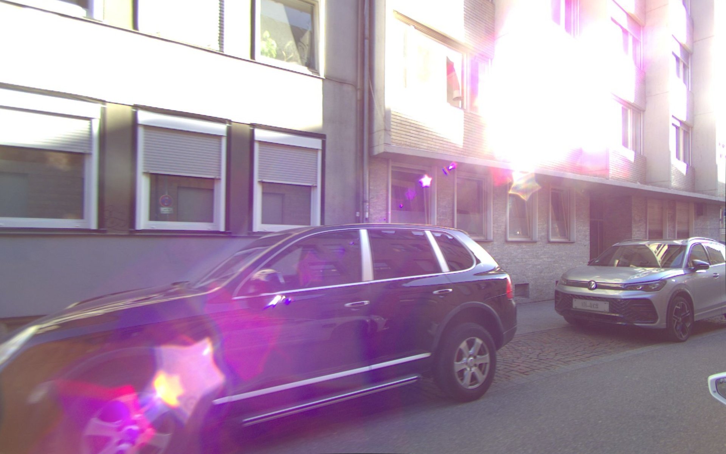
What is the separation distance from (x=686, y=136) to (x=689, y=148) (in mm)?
476

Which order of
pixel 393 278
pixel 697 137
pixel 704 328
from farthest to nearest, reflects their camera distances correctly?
pixel 697 137
pixel 704 328
pixel 393 278

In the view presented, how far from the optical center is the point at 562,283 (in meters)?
6.80

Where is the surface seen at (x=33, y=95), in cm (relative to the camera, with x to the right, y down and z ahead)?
(-413, -159, 462)

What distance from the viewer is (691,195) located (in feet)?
44.2

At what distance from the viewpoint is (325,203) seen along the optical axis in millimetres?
6558

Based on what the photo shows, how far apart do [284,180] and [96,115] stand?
2.62 meters

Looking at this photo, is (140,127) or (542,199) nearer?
(140,127)

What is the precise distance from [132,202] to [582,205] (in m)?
11.5

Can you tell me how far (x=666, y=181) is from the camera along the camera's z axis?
496 inches

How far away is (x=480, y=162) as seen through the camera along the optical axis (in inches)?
312

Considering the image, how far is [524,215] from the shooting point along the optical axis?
995 centimetres

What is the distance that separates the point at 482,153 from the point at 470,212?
138 centimetres

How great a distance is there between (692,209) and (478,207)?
11082 millimetres

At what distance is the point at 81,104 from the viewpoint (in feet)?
15.9

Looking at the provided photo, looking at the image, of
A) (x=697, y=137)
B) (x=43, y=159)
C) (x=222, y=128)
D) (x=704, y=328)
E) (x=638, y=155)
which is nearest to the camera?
(x=222, y=128)

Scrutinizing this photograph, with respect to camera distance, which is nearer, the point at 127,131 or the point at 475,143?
the point at 127,131

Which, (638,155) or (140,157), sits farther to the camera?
(638,155)

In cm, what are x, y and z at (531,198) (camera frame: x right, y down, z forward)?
(439, -79, 987)

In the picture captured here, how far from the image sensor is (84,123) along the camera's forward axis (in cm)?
485

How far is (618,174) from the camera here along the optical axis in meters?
11.3

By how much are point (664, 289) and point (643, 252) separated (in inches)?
98.1

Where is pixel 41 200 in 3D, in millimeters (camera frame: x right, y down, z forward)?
(-11257, -973, 12920)
